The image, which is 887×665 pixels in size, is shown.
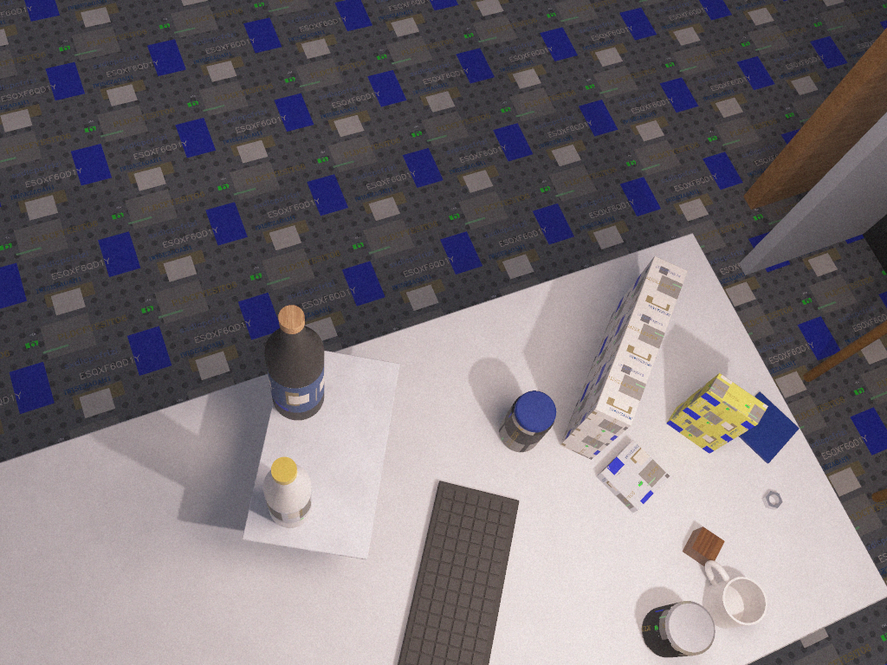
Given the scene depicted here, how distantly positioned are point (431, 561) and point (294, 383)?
386mm

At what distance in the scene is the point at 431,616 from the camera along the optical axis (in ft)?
4.269

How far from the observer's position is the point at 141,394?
7.638ft

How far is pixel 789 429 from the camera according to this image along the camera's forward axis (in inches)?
58.94

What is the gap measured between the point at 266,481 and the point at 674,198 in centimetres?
201.2

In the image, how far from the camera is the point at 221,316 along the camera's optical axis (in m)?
2.437

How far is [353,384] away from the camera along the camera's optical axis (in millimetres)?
1320

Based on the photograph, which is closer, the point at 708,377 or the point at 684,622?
the point at 684,622

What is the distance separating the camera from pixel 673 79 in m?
2.946

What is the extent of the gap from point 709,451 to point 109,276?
171.6 centimetres

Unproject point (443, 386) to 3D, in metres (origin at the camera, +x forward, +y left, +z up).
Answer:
(1.455, -0.001, -0.089)

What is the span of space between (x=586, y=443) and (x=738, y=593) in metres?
0.334

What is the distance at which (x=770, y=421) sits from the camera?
58.98 inches

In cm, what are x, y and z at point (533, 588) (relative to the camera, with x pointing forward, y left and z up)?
(135.1, -13.7, -39.2)

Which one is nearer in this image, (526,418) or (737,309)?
(526,418)

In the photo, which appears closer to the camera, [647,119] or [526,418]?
[526,418]

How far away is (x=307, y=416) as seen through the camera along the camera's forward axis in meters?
1.282

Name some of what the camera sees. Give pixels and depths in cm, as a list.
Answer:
- mug (737,599): 138.0 cm
- jar (527,421): 131.4 cm
